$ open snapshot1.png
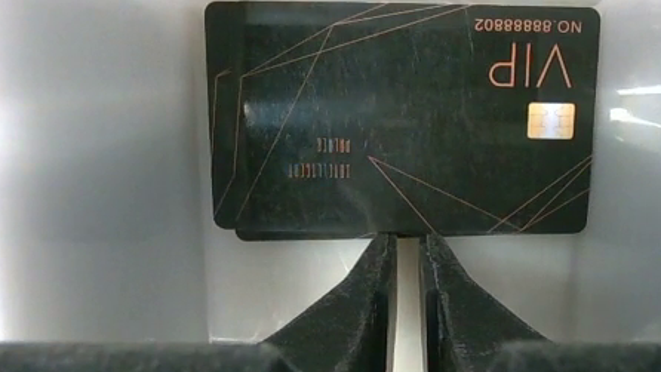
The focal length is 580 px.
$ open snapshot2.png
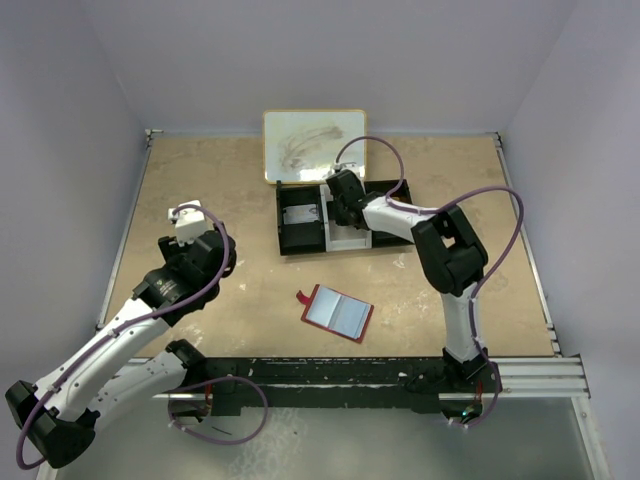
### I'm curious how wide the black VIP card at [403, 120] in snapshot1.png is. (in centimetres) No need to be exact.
6 cm.

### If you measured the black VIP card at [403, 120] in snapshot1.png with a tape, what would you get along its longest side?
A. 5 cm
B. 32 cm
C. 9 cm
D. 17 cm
C

